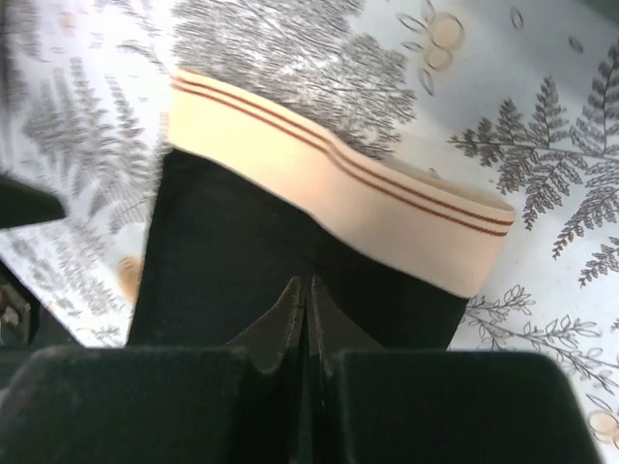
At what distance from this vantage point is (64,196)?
0.263 meters

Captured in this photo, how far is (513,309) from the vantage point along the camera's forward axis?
14.1 centimetres

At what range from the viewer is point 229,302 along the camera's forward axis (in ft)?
0.679

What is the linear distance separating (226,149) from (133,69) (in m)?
0.077

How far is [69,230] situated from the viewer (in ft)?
0.899

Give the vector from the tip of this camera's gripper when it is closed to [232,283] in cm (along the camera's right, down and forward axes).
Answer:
(-3.9, 0.6, 5.2)

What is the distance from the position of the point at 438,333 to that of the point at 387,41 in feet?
0.376

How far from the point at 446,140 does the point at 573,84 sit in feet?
0.128

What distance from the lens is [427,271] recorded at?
0.450ft

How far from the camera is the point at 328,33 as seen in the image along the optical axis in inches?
5.57

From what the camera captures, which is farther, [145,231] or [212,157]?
[145,231]

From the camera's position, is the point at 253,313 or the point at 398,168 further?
the point at 253,313

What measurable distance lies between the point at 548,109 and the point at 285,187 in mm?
97

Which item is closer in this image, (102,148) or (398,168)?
(398,168)

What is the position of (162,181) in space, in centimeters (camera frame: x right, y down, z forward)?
(-8.1, -3.0, 20.7)

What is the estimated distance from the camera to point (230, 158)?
0.551ft

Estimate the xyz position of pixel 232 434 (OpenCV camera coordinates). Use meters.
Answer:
(-0.007, 0.018, 0.033)

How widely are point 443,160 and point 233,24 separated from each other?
0.341 ft

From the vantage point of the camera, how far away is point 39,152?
0.855 ft

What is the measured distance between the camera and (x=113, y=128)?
216 mm

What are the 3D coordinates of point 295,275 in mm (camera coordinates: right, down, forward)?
(-7, 18, 180)

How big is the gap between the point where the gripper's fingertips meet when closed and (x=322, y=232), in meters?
0.027

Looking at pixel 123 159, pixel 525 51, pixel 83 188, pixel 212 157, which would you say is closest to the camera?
pixel 525 51

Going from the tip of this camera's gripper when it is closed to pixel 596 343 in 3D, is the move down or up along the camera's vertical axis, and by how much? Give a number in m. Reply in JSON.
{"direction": "down", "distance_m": 0.018}

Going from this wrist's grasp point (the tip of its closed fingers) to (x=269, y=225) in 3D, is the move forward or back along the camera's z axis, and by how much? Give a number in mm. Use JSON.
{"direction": "forward", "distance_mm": 29}

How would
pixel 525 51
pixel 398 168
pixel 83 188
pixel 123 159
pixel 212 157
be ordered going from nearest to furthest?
pixel 525 51
pixel 398 168
pixel 212 157
pixel 123 159
pixel 83 188

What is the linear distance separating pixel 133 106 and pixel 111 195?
6.3 cm
